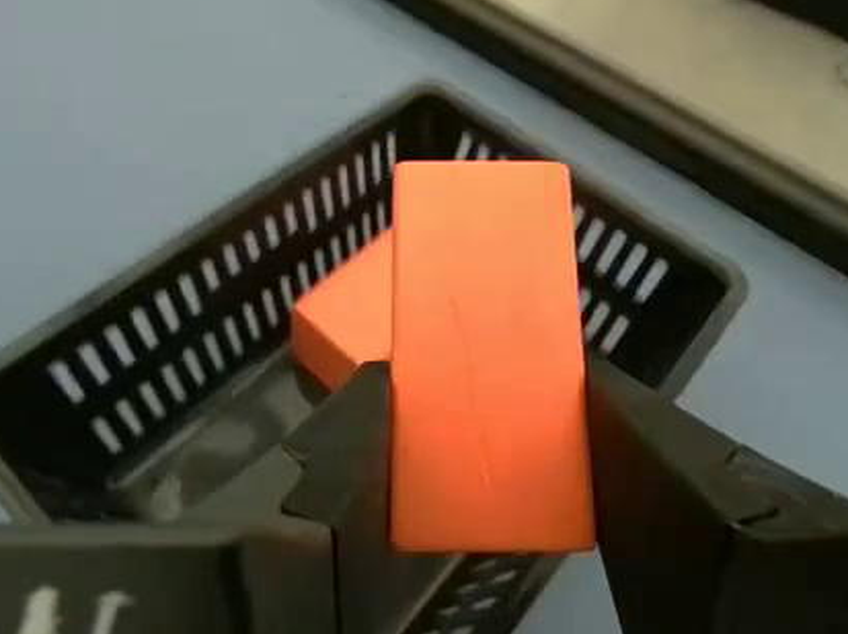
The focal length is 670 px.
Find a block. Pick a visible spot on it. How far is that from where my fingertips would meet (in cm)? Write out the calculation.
Where the fingertips would meet: at (480, 384), depth ≈ 10.9 cm
Block: at (487, 360), depth ≈ 10.0 cm
Forward = object depth - fingertip depth = 10.0 - 10.9 = -0.9 cm
Right of the fingertips ≈ 0.0 cm
Down from the fingertips ≈ -0.5 cm
Straight-line distance = √(forward² + right² + down²) = √((-0.9)² + 0.0² + (-0.5)²) = 1.0 cm
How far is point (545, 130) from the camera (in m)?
0.277
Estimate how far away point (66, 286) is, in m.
0.210
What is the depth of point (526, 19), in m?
0.294
